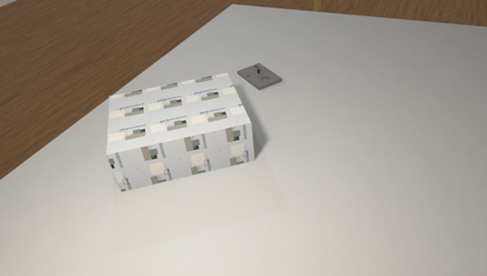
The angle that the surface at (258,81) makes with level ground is 0 deg.
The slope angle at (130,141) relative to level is 0 deg.
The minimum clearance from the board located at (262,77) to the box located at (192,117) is 9.3 cm.
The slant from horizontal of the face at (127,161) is 90 deg.
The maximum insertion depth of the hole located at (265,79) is 0.4 cm.
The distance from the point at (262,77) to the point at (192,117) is 31.9 cm.
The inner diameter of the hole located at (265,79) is 2.3 cm.
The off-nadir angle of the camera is 52 deg.
